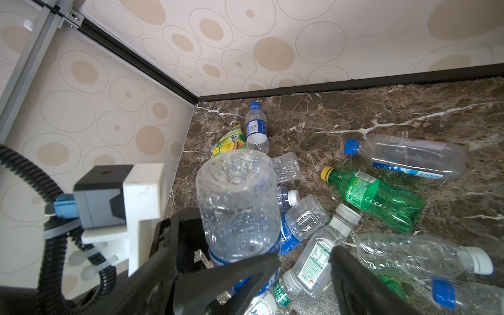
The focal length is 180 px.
Measured horizontally, which is nearer the left border of the photo: the blue-labelled bottle located at <305, 218> or the green bottle located at <394, 205>?
The blue-labelled bottle.
Between saying the plastic bottle located at <434, 160> is on the photo's right and saying it is on the photo's left, which is the mistake, the second or the first?
The second.
With x set to the green bottle located at <394, 205>'s center column, would img[:, :x] contain the blue-labelled bottle located at <305, 218>'s center?
Yes.
Scanning this photo from top to bottom, which do you reach first, the blue-labelled bottle located at <305, 218> or the plastic bottle located at <434, 160>?
The plastic bottle.
